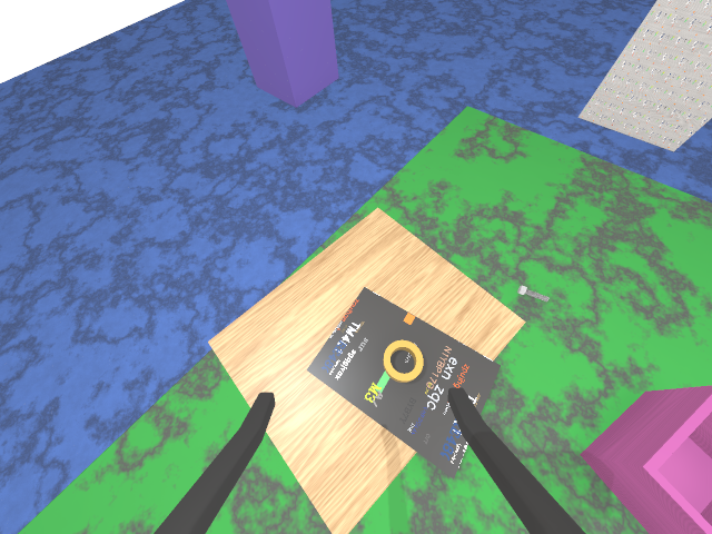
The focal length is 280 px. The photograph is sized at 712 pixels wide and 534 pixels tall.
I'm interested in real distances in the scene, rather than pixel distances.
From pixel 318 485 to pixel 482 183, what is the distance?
0.531 m

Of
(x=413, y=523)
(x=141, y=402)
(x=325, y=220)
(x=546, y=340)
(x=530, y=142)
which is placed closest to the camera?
(x=413, y=523)

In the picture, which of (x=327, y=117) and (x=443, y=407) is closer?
(x=443, y=407)

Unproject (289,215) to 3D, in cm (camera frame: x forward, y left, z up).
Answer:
(170.5, 40.3, 31.5)

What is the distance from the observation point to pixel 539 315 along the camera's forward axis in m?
0.398

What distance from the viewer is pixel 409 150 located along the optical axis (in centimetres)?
190.1

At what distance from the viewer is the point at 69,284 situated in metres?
1.573

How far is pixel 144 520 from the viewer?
1.042 ft

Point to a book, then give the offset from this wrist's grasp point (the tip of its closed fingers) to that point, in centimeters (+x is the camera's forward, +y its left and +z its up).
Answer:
(415, 399), offset (17.8, -7.0, -8.6)

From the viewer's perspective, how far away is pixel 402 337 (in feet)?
1.243

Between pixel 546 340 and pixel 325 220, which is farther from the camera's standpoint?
pixel 325 220

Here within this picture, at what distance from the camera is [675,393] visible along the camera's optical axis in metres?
0.303

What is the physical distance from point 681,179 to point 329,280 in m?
2.352

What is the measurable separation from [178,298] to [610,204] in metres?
1.729

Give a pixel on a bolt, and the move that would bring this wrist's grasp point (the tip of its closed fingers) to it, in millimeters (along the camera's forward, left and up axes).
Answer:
[532, 294], offset (240, -252, 37)

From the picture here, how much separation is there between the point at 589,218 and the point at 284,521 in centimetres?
61.4

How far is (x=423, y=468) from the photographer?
323mm

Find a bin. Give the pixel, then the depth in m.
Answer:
(648, 447), 0.260 m

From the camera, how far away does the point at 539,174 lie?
0.520 meters

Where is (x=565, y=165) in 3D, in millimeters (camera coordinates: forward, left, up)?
(526, -395, 192)
